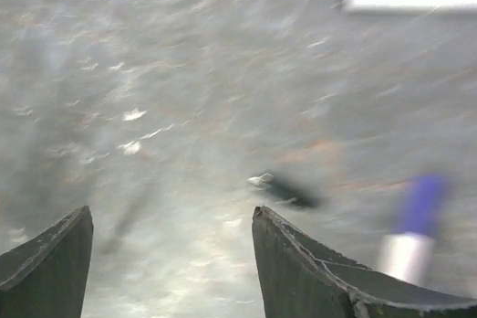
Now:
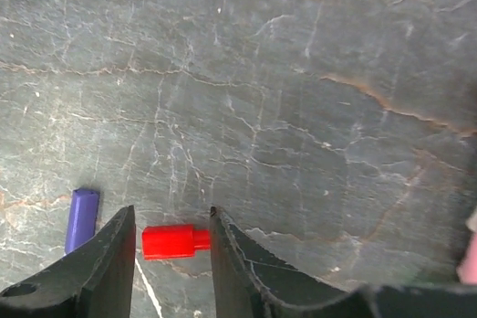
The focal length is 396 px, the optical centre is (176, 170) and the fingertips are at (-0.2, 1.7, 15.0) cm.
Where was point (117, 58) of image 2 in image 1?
[476, 64]
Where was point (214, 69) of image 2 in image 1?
out of view
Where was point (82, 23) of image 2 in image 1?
[443, 35]
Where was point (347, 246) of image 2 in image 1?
out of view
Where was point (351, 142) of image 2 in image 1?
out of view
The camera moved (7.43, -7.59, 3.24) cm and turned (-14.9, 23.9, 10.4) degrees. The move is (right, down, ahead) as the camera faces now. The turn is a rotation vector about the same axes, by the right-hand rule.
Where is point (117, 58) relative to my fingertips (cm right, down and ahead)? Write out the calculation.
In image 1: (476, 64)
Lens distortion: small
Without the rotation = (476, 64) rotated by (14.9, -23.9, -10.4) degrees = (259, -62)
Disparity in x = 259 - 117 = 142 px
Pixels from centre = 259 - 176 = 83 px
Depth = (focal length * move right - pixels from centre * move ahead) / disparity = (396 * 7.43 - 83 * 3.24) / 142 = (2942.28 - 268.92) / 142 = 2673.36 / 142 = 18.8 cm
Right of the camera = (x - centre x) * depth / focal length = (117 - 176) * 18.8 / 396 = -2.8 cm
Down from the camera = (y - centre y) * depth / focal length = (58 - 170) * 18.8 / 396 = -5.3 cm
Offset = (right, down, depth) - fingertips = (-2.8, -5.3, 18.8) - (-0.2, 1.7, 15.0) = (-2.6, -7.0, 3.8) cm
Would closing now pinch that exact spot? no
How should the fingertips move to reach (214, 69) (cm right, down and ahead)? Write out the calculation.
In image 1: out of view, so can't triangulate
Depth by eye ≈ 17.7 cm
Right of the camera = (x - centre x) * depth / focal length = (214 - 176) * 17.7 / 396 = 1.7 cm
Down from the camera = (y - centre y) * depth / focal length = (69 - 170) * 17.7 / 396 = -4.5 cm
Offset = (right, down, depth) - fingertips = (1.7, -4.5, 17.7) - (-0.2, 1.7, 15.0) = (1.9, -6.2, 2.7) cm
Would closing now pinch that exact spot? no
